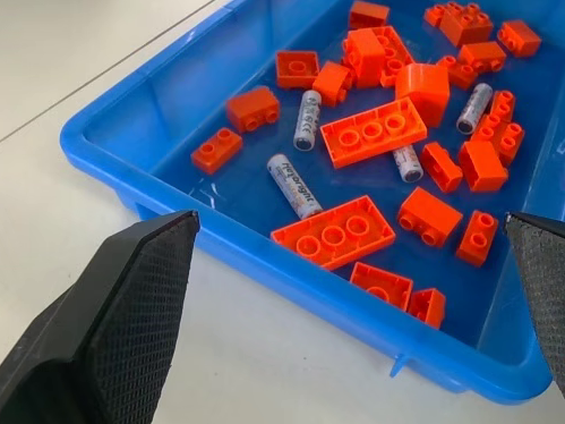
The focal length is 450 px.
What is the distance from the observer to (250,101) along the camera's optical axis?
0.914ft

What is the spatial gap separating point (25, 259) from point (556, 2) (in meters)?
0.412

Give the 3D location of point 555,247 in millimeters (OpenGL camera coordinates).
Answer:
(50, -7, -80)

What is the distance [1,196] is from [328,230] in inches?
7.03

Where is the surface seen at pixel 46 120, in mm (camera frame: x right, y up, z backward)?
(-147, 57, -284)

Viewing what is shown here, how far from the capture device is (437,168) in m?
0.258

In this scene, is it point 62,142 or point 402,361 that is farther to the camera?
point 62,142

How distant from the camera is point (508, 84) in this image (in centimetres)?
32.1

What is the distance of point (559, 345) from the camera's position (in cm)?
7.8

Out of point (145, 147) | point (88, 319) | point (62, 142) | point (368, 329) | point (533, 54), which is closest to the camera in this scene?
point (88, 319)

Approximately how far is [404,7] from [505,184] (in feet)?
0.639

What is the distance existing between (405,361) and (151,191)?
12.4 cm

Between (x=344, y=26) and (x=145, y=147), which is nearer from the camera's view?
(x=145, y=147)

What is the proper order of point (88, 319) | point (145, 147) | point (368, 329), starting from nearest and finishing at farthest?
point (88, 319)
point (368, 329)
point (145, 147)

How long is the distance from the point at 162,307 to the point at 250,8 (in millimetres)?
243

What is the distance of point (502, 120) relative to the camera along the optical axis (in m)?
0.285

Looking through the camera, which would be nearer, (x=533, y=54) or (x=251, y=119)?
(x=251, y=119)

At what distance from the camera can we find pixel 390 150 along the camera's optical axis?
263 mm

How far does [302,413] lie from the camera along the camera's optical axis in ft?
0.645

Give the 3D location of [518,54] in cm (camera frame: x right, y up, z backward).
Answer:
(18.7, 12.5, -33.8)

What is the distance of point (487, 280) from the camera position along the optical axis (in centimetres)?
22.6

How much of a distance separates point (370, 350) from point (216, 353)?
0.235ft

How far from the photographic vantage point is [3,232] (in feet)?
0.781
